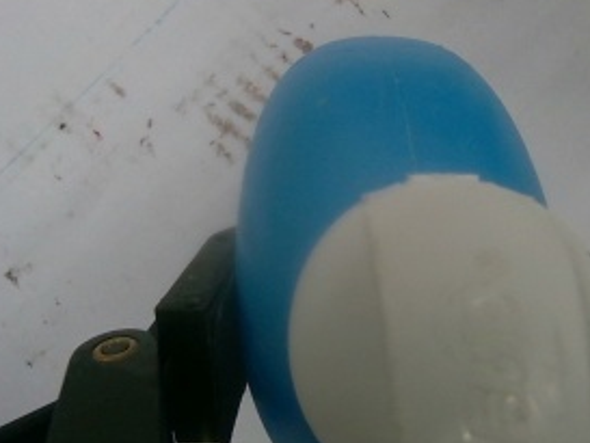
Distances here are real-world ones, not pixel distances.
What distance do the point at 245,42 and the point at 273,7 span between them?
23mm

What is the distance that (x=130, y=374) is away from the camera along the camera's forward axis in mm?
67

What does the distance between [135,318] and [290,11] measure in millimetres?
170

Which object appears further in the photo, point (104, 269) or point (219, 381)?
point (104, 269)

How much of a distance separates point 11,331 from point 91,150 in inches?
3.75

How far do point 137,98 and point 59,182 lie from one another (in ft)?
0.182

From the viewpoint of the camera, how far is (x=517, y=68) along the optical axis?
230 millimetres

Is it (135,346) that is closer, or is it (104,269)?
(135,346)

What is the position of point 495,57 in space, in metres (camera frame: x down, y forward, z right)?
(-0.084, 0.231, 0.103)

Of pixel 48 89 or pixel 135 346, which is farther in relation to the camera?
pixel 48 89

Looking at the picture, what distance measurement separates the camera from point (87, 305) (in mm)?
236

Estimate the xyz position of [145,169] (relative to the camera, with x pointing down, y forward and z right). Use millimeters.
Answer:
(-25, 237, -72)

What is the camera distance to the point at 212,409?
0.075 meters

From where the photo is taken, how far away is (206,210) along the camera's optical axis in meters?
0.235

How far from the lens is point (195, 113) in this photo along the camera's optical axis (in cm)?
23.6

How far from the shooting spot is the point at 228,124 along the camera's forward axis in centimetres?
23.6

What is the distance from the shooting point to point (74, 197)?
23.8 cm

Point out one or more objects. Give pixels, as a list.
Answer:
- domed white cap [454, 325]
